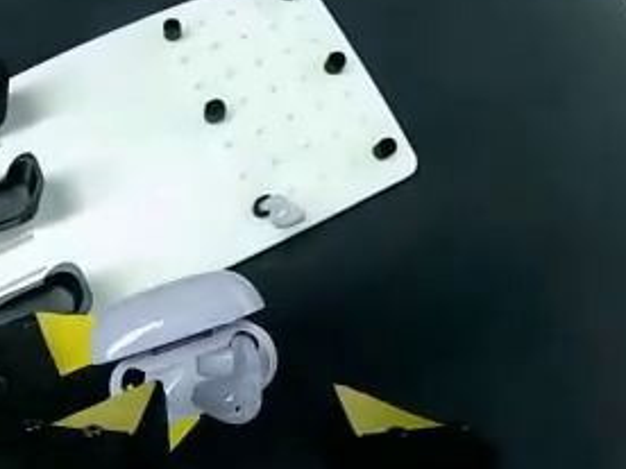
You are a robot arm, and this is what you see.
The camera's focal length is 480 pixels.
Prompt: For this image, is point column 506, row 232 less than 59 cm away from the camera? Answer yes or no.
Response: yes

